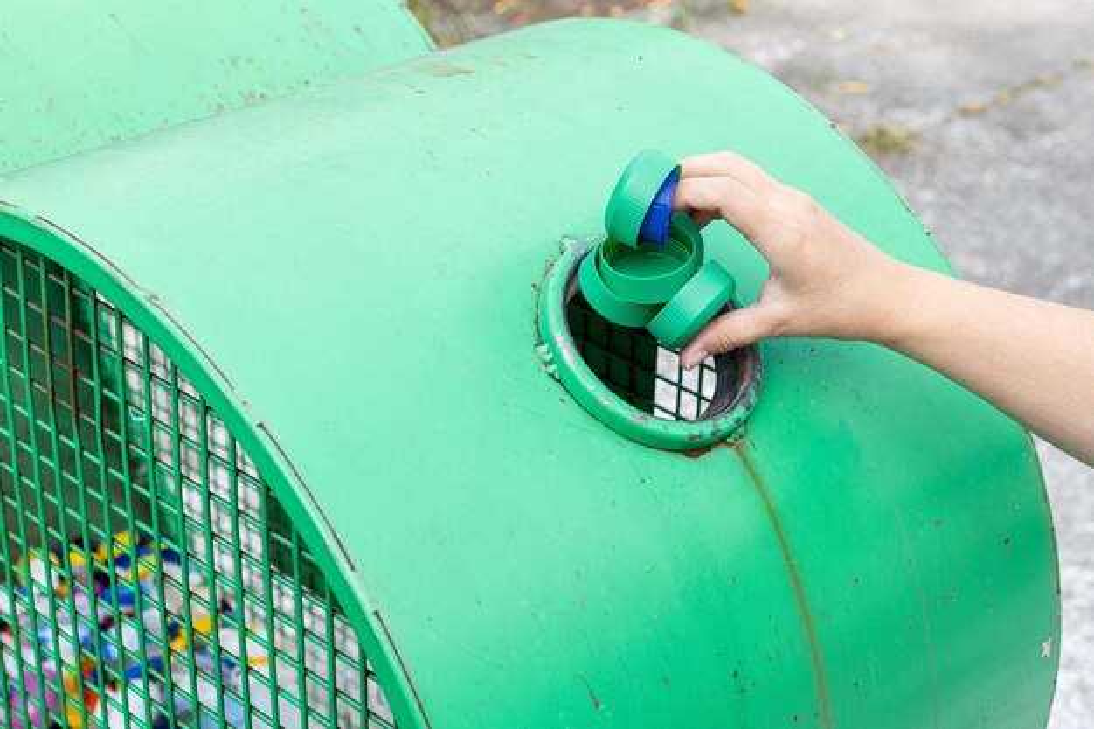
true length of the metal rim of opening at 617,408 ... 11.5 cm.
